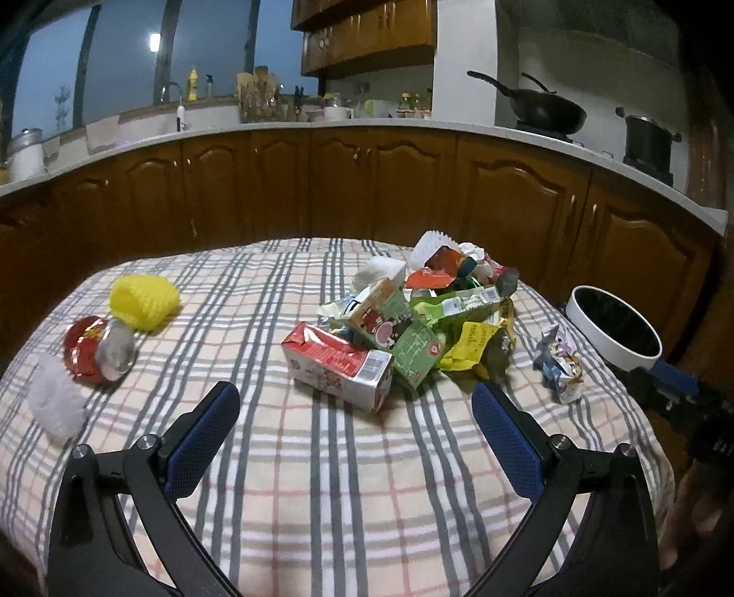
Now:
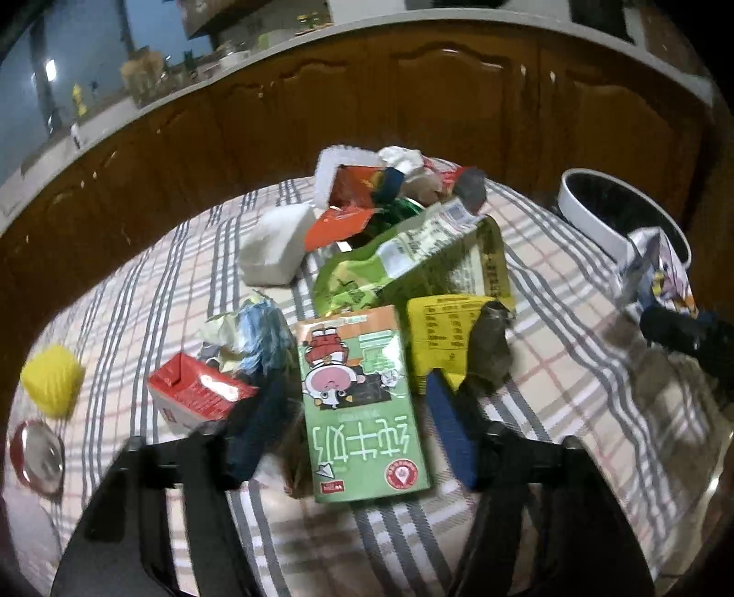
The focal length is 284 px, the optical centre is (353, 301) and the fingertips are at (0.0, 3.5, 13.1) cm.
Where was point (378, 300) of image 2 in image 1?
[441, 324]
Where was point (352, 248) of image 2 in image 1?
[434, 295]
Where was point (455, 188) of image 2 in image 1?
[498, 279]
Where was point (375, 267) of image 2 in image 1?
[438, 309]
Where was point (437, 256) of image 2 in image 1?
[477, 311]
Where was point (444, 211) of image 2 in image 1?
[484, 292]
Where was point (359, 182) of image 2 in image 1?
[453, 260]
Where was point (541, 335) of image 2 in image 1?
[531, 370]
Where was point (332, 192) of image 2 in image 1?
[429, 259]
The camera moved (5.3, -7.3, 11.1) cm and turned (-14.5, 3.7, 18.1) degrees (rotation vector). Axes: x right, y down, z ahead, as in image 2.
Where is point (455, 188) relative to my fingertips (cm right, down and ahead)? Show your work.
Same point in image 1: (498, 279)
Lens distortion: too large to triangulate
Depth by eye ~ 19.5 cm
Right of the camera ~ 7.8 cm
Down from the camera ~ -8.7 cm
From the fingertips = (right, down, depth) - fingertips = (7.8, -8.7, 19.5) - (0.0, 3.5, 13.1) = (7.8, -12.2, 6.4) cm
Between the fingers? no
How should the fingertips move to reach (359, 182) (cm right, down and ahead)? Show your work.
Same point in image 1: (453, 260)
Lens distortion: too large to triangulate
Depth by eye ~ 16.9 cm
Right of the camera ~ 0.4 cm
Down from the camera ~ -7.6 cm
From the fingertips = (right, down, depth) - fingertips = (0.4, -7.6, 16.9) - (0.0, 3.5, 13.1) = (0.4, -11.1, 3.8) cm
Between the fingers? no
